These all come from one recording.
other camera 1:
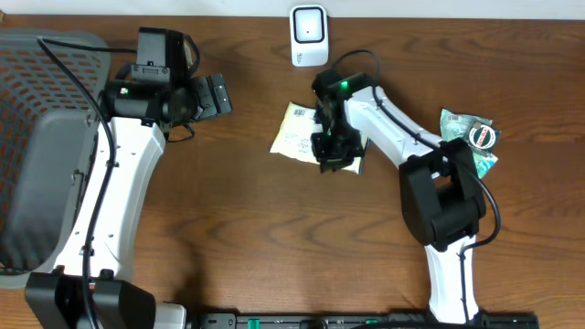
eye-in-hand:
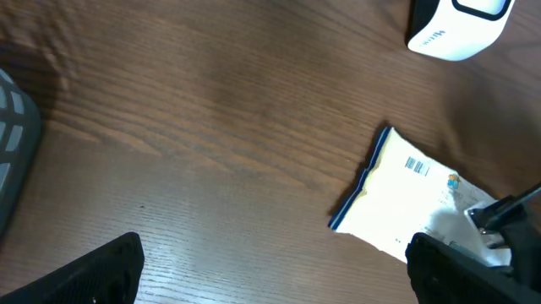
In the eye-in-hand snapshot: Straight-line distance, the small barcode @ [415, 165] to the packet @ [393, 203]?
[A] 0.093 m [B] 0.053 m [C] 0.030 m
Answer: B
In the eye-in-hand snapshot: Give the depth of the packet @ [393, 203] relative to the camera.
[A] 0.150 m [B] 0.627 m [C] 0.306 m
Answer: C
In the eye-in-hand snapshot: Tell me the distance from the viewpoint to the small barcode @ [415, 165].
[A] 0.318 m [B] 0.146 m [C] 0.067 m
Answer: A
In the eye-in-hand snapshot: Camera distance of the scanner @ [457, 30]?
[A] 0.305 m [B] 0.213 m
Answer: A
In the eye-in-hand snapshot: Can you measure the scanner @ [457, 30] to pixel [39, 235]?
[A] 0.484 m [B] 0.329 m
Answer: A
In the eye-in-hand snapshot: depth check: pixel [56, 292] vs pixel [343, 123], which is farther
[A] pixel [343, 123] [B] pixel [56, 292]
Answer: A
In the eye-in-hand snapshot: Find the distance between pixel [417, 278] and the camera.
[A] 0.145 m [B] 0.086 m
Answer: B
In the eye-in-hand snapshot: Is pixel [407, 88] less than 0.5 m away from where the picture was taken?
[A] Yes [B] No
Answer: A
